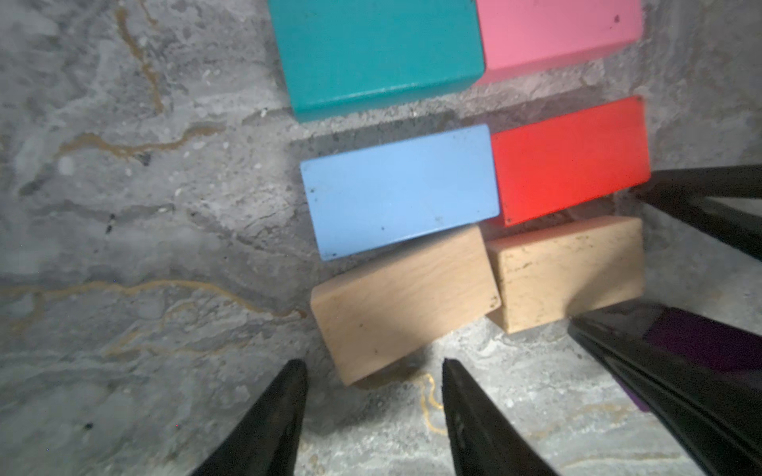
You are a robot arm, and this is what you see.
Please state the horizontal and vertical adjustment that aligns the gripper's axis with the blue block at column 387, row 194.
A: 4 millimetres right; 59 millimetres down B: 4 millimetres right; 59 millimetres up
B
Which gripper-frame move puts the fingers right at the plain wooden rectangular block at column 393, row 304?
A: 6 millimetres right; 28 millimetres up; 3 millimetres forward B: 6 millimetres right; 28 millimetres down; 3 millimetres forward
A
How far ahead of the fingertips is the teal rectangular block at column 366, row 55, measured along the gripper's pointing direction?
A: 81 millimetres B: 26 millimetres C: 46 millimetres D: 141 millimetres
B
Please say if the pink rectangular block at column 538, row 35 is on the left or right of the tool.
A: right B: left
A
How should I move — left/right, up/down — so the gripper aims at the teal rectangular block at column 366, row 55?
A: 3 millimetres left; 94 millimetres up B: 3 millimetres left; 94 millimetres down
A
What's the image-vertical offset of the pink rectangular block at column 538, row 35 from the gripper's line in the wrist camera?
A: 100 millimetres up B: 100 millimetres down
A
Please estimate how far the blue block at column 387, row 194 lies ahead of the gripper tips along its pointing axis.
14 millimetres.
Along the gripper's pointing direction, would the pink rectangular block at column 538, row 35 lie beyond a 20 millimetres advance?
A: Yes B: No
A
